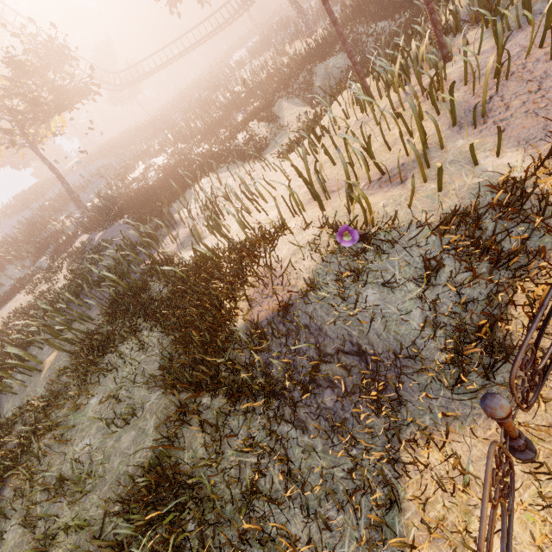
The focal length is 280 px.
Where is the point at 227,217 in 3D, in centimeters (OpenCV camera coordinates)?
(-190, -227, 1074)

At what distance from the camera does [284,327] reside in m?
4.47

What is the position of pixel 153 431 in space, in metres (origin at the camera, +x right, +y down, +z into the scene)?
(-1.98, 2.53, 4.48)

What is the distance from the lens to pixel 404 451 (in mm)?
3104

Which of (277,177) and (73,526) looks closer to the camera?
(73,526)

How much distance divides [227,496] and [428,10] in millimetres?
10182

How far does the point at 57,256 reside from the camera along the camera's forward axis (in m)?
18.5

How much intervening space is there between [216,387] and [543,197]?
17.5ft

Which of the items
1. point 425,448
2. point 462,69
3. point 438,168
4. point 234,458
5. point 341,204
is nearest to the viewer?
point 425,448

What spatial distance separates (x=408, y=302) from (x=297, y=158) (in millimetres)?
6202

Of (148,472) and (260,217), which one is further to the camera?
(260,217)

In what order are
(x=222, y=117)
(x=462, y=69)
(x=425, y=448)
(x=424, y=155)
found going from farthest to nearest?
1. (x=222, y=117)
2. (x=462, y=69)
3. (x=424, y=155)
4. (x=425, y=448)

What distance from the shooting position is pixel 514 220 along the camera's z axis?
3670 millimetres

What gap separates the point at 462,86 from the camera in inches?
225

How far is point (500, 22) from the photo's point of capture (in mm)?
4855

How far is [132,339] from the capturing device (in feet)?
23.0

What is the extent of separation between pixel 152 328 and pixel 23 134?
2016 cm

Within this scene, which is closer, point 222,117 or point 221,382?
point 221,382

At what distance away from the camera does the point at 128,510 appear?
3.67 m

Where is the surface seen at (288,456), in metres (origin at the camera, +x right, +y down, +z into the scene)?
(0.15, 2.19, 3.35)

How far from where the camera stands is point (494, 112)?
490cm

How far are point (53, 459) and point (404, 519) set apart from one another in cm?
633

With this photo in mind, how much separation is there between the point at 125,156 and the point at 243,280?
111 ft
